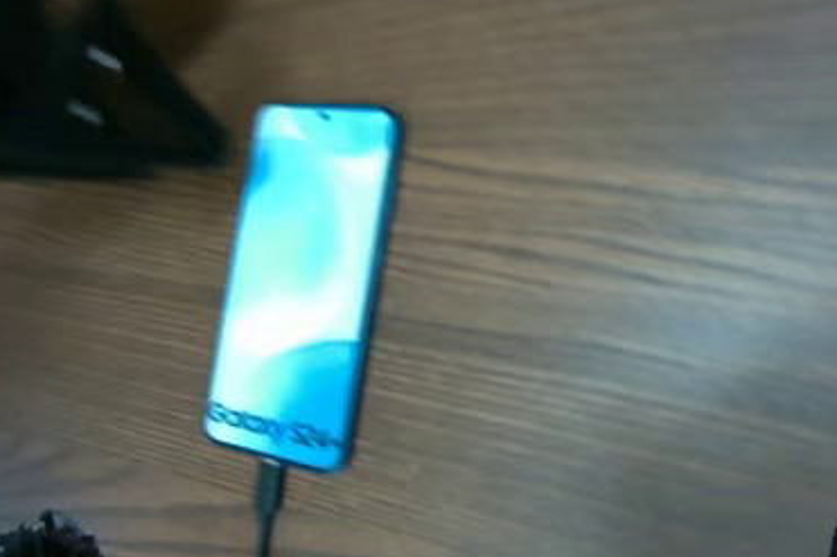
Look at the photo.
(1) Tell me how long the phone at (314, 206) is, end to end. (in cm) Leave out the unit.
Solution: 15.6
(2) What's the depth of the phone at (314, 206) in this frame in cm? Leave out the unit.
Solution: 32.3
